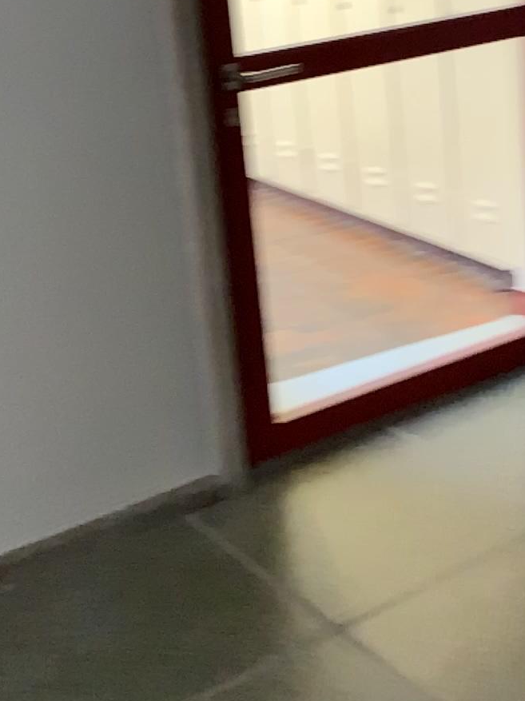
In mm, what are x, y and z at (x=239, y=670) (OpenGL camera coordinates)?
(-46, -634, -2630)

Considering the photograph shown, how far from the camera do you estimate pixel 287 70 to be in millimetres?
3335

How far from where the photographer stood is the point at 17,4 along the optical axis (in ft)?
8.87

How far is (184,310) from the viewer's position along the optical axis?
314 centimetres

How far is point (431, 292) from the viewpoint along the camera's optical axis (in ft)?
14.5

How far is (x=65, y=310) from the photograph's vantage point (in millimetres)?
2960

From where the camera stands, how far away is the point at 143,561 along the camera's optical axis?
3.03 meters

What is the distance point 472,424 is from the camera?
11.7 feet

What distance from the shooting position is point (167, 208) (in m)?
3.02

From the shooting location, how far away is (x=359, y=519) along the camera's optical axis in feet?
10.3

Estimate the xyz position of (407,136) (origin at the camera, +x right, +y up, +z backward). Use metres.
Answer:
(0.56, 0.83, -4.86)
